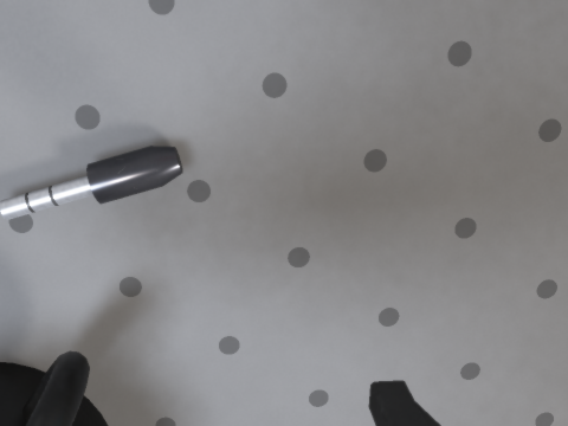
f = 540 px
Measured from the camera, the surface at (460, 250) sits behind the plug at (103, 181) by 3.7 cm.
In this image, the depth of the surface at (110, 130) is roughly 16.4 cm.
The surface at (427, 251) appears at a camera distance of 19.2 cm.
As far as I can tell, the surface at (219, 169) is 17.3 cm from the camera.
Relative to the camera, the surface at (241, 278) sits at a depth of 18.6 cm.
Looking through the camera, the surface at (340, 363) is about 20.1 cm away.
